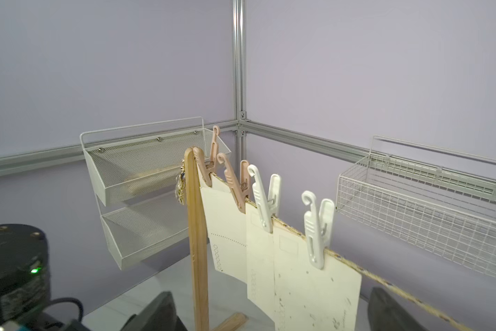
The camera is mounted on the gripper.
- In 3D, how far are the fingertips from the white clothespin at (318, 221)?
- 10 centimetres
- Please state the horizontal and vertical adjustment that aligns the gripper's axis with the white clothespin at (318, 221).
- 4 centimetres right, 3 centimetres down
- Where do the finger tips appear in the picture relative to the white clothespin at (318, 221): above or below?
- below
